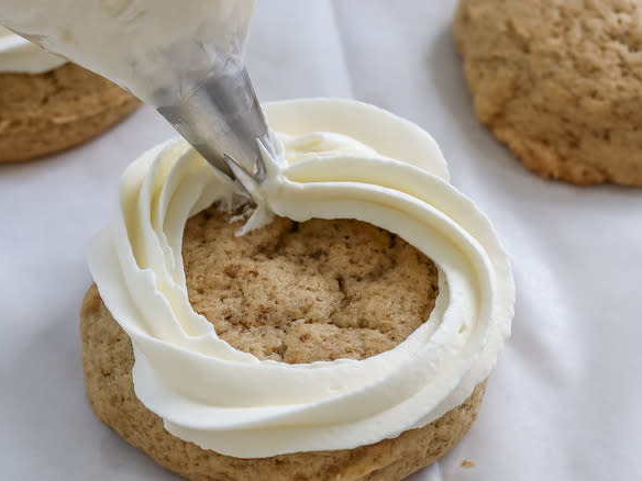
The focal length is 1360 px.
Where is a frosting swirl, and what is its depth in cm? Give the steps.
Pixel: (300, 192)
Endpoints: (112, 314), (505, 258)
Span in pixels = sqrt((505 - 112)**2 + (314 - 258)**2) = 397 px
Real span ~ 6.9 cm
Depth = focal length * real span / span in pixels = 1360 * 6.9 / 397 = 23.6 cm
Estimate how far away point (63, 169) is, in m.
0.303
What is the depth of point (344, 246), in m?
0.248
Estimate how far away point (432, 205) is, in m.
0.243
